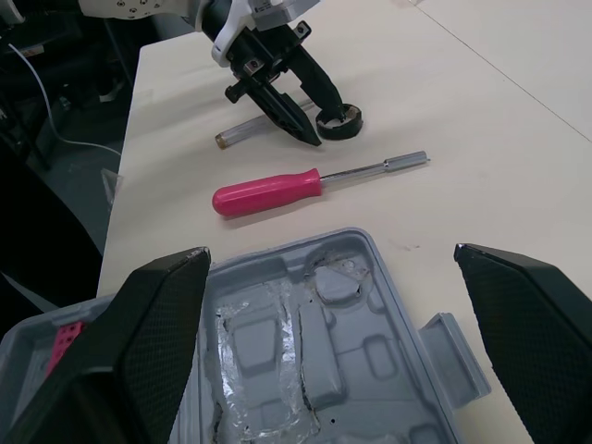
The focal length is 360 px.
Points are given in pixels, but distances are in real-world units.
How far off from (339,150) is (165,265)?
0.296 m

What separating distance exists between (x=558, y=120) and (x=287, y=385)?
1.114ft

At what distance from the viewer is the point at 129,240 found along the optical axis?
12.55 inches

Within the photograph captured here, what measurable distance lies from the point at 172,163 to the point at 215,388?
0.248m

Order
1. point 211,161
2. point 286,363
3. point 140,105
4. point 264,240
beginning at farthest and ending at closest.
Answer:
point 140,105, point 211,161, point 264,240, point 286,363

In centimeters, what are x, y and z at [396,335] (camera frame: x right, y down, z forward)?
(5.9, 6.8, 22.0)

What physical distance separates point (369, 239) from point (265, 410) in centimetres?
12.8

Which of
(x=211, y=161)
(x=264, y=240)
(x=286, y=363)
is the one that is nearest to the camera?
(x=286, y=363)

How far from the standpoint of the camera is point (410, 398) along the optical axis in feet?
0.643

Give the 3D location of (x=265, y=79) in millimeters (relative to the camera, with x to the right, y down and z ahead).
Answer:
(-30, -128, 322)

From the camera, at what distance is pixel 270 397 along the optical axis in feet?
0.687

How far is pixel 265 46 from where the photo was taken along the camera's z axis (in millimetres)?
306

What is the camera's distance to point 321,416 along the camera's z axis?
0.199 meters

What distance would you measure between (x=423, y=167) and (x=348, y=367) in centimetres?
19.2

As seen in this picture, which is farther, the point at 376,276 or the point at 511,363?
the point at 376,276

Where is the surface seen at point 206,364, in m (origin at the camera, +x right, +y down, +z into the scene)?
(-0.057, 0.087, 0.222)

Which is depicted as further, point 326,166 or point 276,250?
point 326,166

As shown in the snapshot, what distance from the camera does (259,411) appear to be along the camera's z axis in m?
0.205

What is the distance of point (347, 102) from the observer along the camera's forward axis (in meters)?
0.410

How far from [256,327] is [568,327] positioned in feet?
0.651

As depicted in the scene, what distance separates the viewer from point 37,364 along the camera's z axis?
24.0 cm

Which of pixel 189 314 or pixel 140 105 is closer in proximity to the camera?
pixel 189 314

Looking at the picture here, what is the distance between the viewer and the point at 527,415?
0.236 ft
